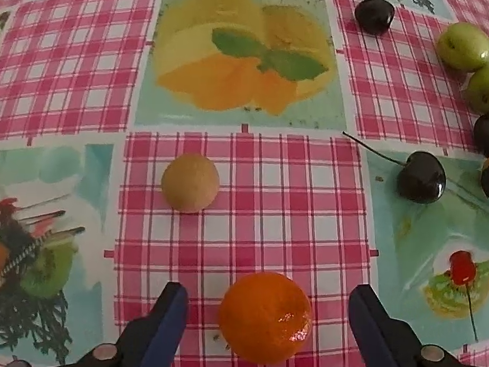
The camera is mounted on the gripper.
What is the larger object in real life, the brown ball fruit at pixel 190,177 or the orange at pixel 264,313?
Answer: the orange
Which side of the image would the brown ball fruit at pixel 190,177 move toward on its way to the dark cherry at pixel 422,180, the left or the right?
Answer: right
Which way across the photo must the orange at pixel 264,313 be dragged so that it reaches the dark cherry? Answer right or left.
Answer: right
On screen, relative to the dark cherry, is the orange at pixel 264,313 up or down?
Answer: down
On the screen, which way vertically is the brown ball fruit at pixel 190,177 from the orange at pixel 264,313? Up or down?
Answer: up
